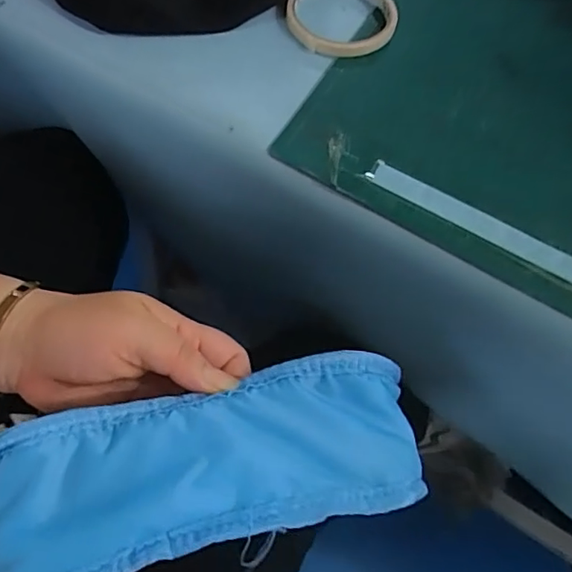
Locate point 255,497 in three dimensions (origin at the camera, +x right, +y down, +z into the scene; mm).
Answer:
(-15, 93, 250)

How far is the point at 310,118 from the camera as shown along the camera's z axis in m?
0.381

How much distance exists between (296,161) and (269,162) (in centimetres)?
1.9

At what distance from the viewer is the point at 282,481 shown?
0.256 meters

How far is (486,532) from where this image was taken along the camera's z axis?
3.824 ft

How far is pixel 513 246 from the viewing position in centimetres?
36.3

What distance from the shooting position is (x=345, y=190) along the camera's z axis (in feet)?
1.163

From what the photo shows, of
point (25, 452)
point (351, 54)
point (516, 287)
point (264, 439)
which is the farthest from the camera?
point (351, 54)

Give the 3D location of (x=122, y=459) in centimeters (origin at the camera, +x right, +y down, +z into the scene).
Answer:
(-7.3, 7.6, 23.8)

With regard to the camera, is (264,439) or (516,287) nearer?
(264,439)

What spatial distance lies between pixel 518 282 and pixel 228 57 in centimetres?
25.5

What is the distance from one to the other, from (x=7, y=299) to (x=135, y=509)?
4.83 inches

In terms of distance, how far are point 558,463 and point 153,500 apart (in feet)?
1.404

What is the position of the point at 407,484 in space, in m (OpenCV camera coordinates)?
(0.055, 0.092, 0.273)

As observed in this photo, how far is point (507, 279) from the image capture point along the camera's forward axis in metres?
0.357

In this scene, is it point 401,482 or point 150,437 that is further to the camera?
point 401,482

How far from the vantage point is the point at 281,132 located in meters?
0.368

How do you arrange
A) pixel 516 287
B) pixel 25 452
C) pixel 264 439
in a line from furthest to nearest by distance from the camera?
pixel 516 287
pixel 264 439
pixel 25 452

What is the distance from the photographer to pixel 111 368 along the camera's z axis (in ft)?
0.829

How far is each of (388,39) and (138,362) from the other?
0.323 m

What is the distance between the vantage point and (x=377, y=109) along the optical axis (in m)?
0.389

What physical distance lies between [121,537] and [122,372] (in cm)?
6.9
